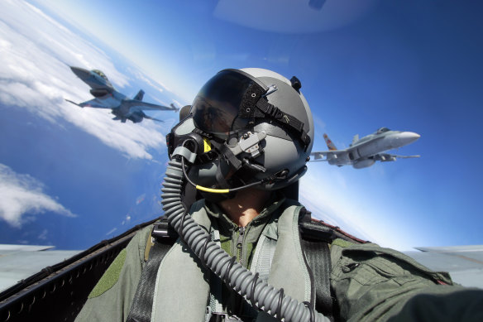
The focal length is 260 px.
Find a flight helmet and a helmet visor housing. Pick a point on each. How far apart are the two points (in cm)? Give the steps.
Flight helmet: at (249, 131), depth ≈ 53.6 cm
Helmet visor housing: at (222, 103), depth ≈ 55.6 cm
Offset in the image plane ≈ 8.4 cm
Depth offset = 55.6 - 53.6 = 2.0 cm
Distance = sqrt(offset in the image plane^2 + depth offset^2) = sqrt(8.4^2 + 2.0^2) = 8.6 cm
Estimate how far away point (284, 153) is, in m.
0.547
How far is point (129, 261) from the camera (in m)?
0.540
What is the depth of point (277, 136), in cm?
54.1
